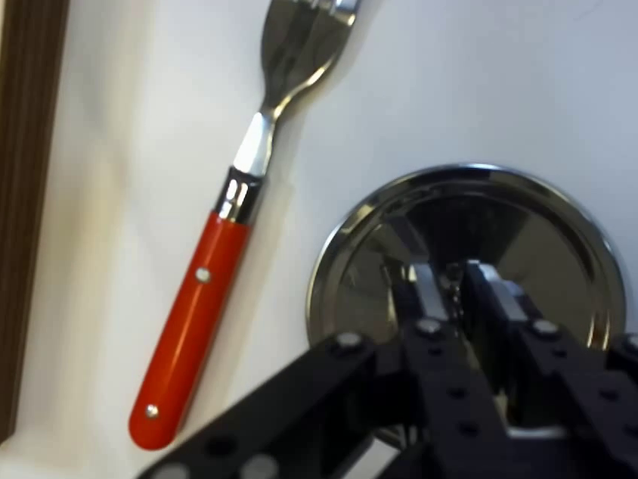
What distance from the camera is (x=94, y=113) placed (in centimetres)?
18.9

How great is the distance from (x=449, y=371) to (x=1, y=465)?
0.196 m

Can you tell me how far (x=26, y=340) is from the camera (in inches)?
8.16

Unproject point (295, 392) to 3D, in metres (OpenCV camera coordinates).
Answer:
(-0.004, 0.028, 0.104)

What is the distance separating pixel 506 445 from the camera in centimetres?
8.4

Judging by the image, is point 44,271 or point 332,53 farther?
point 44,271

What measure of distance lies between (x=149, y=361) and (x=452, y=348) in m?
0.123

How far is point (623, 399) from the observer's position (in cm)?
9.4

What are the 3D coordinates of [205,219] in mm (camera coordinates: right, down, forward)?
(-38, -7, 188)

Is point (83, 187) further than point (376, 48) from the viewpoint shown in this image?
Yes

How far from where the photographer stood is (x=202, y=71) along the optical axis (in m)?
0.180

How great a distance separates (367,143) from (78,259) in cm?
10.9

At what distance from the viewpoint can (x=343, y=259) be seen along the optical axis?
0.591ft

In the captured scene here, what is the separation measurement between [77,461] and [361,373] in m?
0.154

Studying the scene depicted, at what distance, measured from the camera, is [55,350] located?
8.14 inches

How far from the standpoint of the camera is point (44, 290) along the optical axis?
0.667 ft

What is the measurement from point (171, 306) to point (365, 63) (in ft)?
0.328

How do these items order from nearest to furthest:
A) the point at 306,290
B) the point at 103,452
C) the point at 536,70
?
the point at 536,70 → the point at 306,290 → the point at 103,452

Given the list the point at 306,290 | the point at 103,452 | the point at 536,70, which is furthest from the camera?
the point at 103,452

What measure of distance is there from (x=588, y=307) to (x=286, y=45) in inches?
4.86

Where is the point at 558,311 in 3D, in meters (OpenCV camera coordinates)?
(0.076, 0.023, 0.172)

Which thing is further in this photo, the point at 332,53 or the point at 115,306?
the point at 115,306

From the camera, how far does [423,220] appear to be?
174mm
